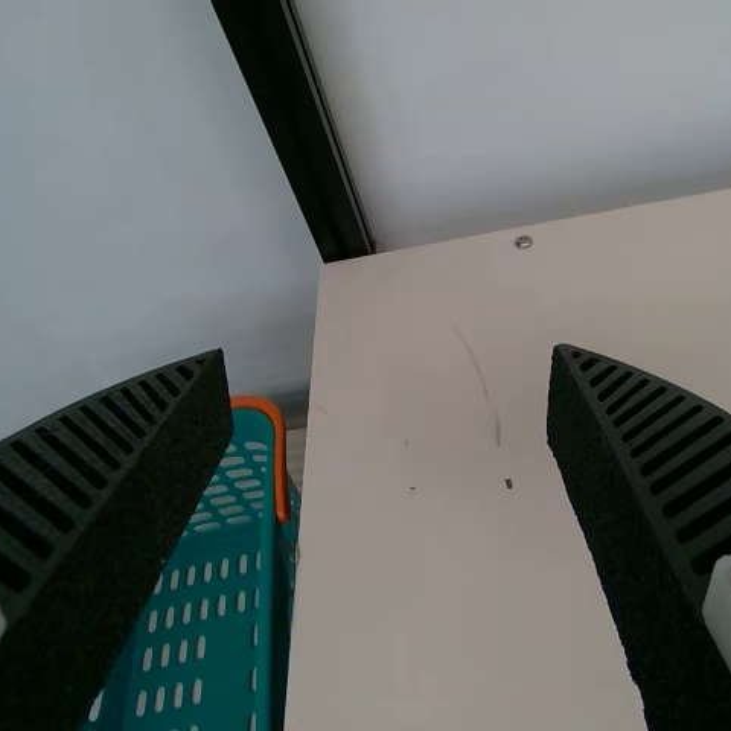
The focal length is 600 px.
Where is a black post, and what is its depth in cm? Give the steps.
Pixel: (294, 139)
Edge pixels: (270, 136), (329, 110)
Size in pixels = √((329 − 270)² + (136 − 110)²) = 64 px
Actual size ≈ 4.5 cm
Depth = focal length × actual size / size in pixels = 600 × 4.5 / 64 = 42.2 cm
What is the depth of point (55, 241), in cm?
52.2
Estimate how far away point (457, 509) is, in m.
0.35
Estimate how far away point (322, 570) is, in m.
0.34
